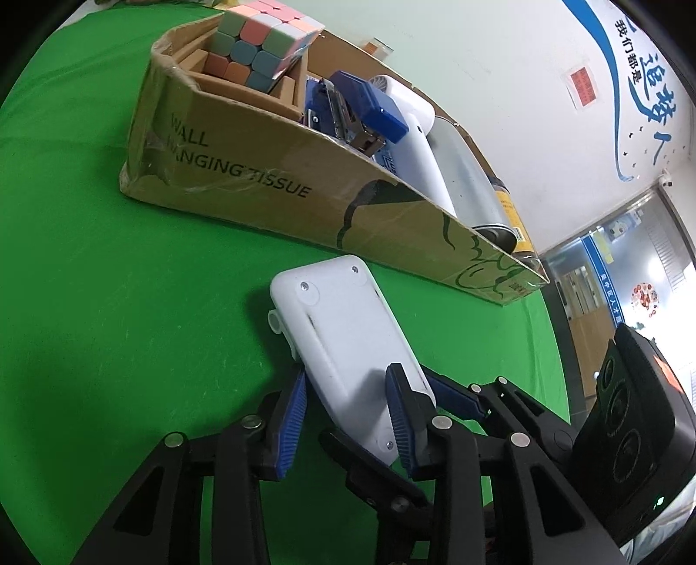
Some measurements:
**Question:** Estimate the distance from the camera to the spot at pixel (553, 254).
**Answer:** 7.5 feet

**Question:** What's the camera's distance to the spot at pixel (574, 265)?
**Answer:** 6.9 feet

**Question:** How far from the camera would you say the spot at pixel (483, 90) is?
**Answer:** 2.7 feet

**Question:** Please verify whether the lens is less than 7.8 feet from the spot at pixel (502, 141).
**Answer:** Yes

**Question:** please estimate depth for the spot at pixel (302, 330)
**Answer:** 0.4 feet

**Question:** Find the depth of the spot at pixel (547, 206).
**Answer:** 5.4 feet

